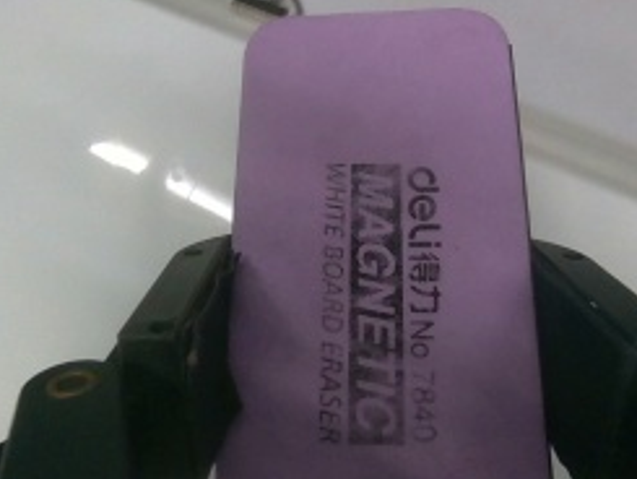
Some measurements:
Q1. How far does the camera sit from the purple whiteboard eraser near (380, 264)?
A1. 83mm

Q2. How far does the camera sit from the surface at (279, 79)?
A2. 94mm

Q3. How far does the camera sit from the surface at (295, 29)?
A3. 96mm

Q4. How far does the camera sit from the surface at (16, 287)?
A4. 152mm

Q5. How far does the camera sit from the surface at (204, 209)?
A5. 163mm

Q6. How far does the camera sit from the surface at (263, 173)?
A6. 90mm

